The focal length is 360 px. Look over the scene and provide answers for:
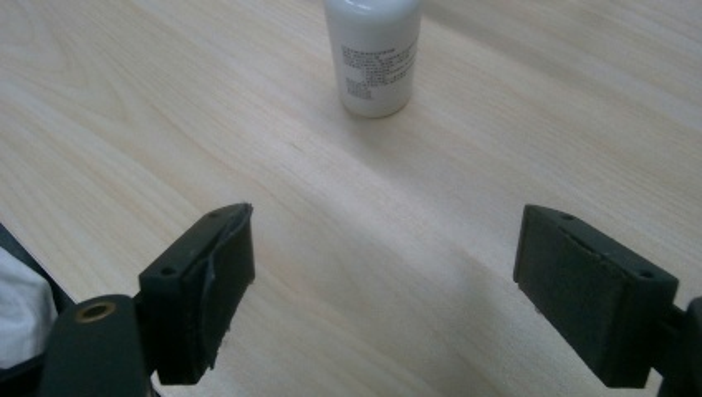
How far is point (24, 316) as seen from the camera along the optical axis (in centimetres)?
12.1

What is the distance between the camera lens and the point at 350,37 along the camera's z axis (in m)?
0.109

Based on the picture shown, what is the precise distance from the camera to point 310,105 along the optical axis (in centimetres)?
15.1

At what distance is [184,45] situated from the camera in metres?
0.168

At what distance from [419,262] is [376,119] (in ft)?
0.195

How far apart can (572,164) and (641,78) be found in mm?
51

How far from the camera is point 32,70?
0.559 ft

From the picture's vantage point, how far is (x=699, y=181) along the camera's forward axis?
0.418 ft

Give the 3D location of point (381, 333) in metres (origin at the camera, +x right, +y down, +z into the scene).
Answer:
(0.010, 0.044, 0.118)

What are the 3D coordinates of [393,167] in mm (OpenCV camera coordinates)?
(16, -12, 138)

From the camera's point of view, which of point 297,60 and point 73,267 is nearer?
point 73,267

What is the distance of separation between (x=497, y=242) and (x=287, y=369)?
3.25 inches

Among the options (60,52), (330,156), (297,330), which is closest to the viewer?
(297,330)

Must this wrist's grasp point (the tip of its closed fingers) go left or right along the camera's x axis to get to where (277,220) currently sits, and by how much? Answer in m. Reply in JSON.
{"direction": "left", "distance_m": 0.036}

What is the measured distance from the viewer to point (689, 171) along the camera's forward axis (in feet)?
0.423

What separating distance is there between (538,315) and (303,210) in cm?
8.7

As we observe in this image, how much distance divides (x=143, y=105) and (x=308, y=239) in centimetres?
9.9

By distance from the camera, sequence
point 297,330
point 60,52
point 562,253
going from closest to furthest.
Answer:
point 562,253 < point 297,330 < point 60,52

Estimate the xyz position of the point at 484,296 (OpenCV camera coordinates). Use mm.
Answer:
(44, 33, 119)

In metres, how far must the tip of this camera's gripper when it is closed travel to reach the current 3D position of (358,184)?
0.028

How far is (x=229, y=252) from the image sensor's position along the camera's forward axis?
0.255 feet

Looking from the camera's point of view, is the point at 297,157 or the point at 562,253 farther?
the point at 297,157

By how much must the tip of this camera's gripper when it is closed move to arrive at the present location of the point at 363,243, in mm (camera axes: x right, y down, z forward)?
(-4, 10, 16)

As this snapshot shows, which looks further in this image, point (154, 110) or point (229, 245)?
point (154, 110)

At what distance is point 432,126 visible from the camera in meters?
0.143

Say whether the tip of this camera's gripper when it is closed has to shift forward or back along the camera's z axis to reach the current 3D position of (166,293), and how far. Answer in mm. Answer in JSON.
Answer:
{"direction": "back", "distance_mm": 52}

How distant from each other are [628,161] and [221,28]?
18.1 centimetres
